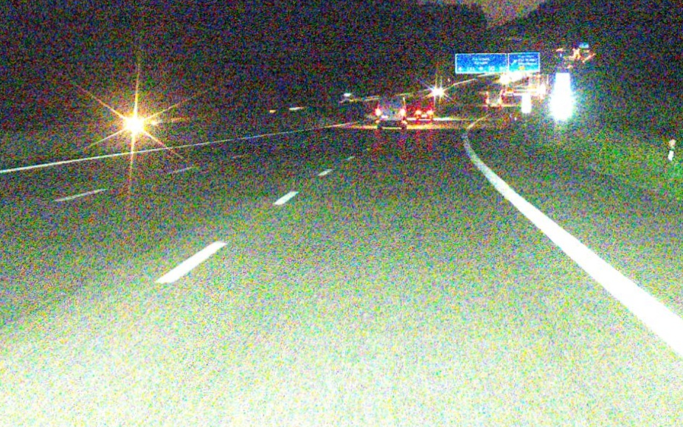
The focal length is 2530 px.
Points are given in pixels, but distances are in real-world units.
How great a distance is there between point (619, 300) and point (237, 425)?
8.42m

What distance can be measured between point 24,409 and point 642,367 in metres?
4.07

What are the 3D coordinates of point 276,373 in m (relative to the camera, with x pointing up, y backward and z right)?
(-0.91, -14.58, -0.37)

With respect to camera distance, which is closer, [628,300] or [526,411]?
[526,411]

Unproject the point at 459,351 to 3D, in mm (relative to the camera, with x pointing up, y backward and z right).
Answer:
(-864, -15912, 738)

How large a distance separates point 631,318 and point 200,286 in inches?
166

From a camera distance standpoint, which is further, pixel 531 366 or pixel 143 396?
pixel 531 366

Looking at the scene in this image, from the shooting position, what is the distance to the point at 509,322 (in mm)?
18112

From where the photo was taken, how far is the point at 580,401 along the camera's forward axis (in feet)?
43.6

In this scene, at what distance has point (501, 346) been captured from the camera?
53.3 feet

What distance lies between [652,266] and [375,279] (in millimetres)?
3504

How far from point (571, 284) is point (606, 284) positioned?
306 millimetres

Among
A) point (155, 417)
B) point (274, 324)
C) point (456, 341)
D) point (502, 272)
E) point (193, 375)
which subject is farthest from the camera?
point (502, 272)

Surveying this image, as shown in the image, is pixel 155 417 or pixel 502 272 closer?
pixel 155 417

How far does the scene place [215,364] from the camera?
15.1m

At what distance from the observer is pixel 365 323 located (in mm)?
17933

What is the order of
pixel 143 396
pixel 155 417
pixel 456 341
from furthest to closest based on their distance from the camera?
1. pixel 456 341
2. pixel 143 396
3. pixel 155 417

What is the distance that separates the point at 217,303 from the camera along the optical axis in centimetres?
1937

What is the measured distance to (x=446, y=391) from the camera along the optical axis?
537 inches

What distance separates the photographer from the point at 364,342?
16545 millimetres

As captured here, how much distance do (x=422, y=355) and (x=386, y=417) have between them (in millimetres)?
3117

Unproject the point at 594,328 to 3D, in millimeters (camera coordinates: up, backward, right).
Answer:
(-802, -17684, 1770)

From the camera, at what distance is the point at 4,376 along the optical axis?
14.4m
